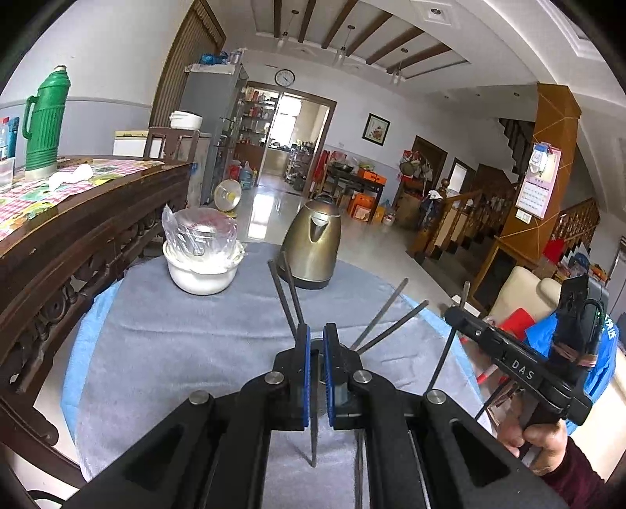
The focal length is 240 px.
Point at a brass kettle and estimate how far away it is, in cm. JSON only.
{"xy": [313, 246], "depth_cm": 57.9}
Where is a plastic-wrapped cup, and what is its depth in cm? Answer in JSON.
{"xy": [201, 258], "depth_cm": 42.3}
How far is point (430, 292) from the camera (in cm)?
236.8
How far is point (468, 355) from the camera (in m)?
1.533
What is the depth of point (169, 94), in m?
1.741
